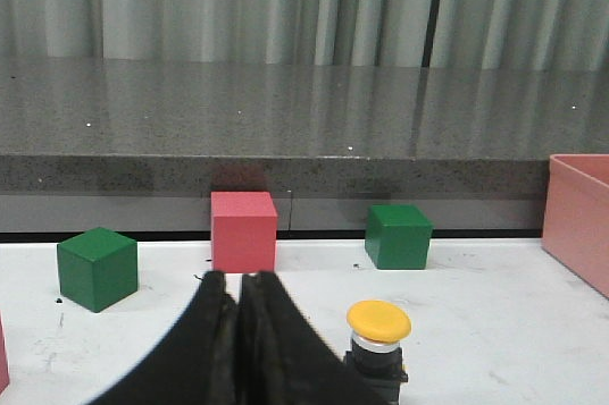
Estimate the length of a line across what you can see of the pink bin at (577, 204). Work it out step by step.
Real size ≈ 12.0 cm
Edges: (576, 154), (576, 271)
Apparent size = 271 − 154 = 117 px
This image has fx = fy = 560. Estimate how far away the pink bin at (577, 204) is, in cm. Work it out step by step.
Depth = focal length × real size / apparent size = 560 × 12.0 / 117 = 57.4 cm
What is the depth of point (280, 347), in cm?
8.8
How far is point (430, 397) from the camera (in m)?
0.385
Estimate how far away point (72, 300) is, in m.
0.478
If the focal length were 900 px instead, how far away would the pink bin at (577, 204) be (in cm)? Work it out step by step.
Depth = focal length × real size / apparent size = 900 × 12.0 / 117 = 92.3 cm
